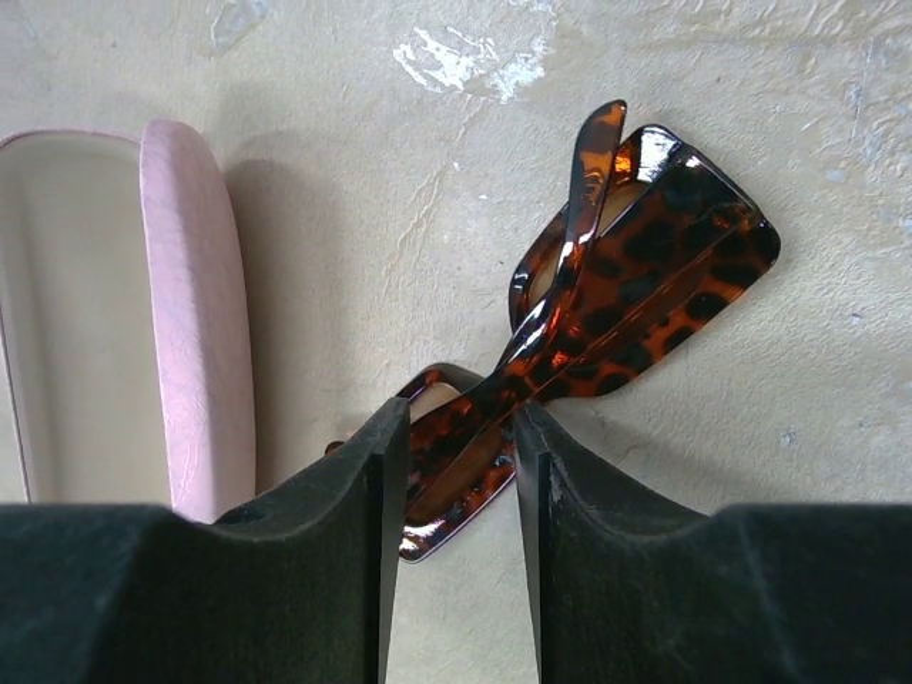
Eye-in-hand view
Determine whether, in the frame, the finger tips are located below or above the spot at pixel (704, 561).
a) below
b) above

b

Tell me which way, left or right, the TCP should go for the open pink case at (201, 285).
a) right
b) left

b

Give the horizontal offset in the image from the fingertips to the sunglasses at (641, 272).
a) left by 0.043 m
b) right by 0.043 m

b

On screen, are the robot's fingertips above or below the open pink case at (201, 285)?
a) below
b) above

a

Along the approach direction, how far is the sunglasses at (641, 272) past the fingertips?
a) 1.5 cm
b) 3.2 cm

a

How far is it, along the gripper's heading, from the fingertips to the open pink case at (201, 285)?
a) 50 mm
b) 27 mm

b

